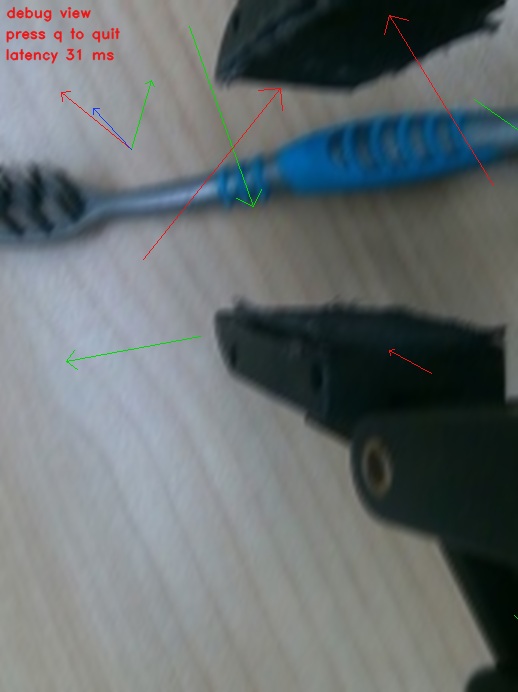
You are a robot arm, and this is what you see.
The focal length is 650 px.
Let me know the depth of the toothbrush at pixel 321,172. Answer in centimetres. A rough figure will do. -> 11 cm.
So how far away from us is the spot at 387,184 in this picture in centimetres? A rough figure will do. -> 12 cm.
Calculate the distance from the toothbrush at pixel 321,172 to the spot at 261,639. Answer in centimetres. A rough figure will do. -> 10 cm.
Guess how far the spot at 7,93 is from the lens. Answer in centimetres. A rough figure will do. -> 13 cm.
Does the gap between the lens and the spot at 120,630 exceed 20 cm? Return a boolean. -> False
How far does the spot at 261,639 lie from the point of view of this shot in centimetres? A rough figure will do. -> 15 cm.
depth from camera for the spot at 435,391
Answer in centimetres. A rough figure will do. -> 8 cm.
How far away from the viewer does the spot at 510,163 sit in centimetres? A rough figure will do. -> 12 cm.
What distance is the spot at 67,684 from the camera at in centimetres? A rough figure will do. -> 15 cm.
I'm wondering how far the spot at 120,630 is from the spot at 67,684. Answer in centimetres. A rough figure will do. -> 2 cm.
